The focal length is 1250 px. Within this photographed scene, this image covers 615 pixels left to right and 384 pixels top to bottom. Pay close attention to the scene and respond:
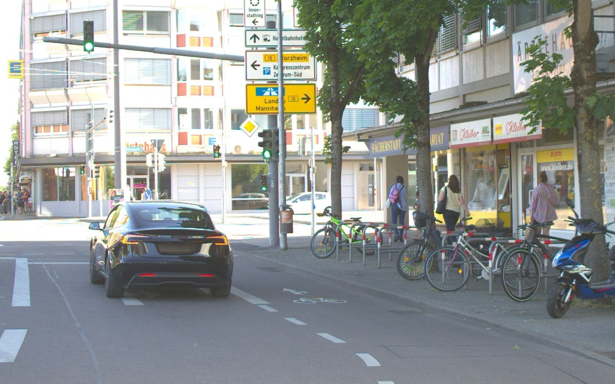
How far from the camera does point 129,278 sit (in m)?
17.3

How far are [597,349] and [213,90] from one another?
2608 inches

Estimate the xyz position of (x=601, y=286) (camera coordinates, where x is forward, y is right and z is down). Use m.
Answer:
(14.93, 3.49, 1.12)

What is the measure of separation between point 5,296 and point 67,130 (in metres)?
61.0

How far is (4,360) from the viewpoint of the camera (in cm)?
1160

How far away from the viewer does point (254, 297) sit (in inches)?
746

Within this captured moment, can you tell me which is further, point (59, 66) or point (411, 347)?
point (59, 66)

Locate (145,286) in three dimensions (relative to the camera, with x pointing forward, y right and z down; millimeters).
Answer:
(17208, -2218, 1294)

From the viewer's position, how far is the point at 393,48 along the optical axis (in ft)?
64.2

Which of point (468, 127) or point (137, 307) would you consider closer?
point (137, 307)

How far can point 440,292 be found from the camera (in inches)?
739

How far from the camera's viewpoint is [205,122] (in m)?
78.1

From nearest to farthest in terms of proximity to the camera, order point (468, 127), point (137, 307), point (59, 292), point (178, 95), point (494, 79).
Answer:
point (137, 307) → point (59, 292) → point (468, 127) → point (494, 79) → point (178, 95)

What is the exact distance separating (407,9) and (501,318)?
536 cm

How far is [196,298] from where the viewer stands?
18.7 m

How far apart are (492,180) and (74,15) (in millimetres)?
49891

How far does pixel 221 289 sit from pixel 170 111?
59928mm

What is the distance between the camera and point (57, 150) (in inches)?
3094

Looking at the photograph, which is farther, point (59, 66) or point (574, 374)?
point (59, 66)

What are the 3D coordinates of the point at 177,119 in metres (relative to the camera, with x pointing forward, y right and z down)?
(76.98, -7.98, -4.43)

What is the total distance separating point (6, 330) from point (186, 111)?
63575 millimetres

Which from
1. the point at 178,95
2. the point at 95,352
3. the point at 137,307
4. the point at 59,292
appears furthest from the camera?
the point at 178,95

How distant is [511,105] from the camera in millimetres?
25326
